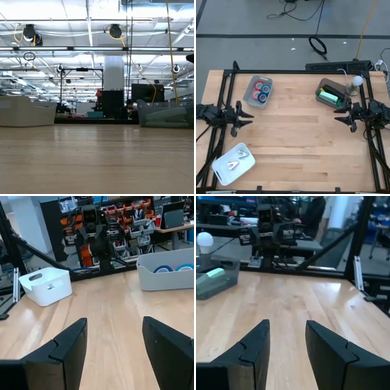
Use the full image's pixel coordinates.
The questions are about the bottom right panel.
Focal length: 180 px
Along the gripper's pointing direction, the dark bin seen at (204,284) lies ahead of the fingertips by 14 inches.
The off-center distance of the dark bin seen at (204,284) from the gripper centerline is 8 inches left.
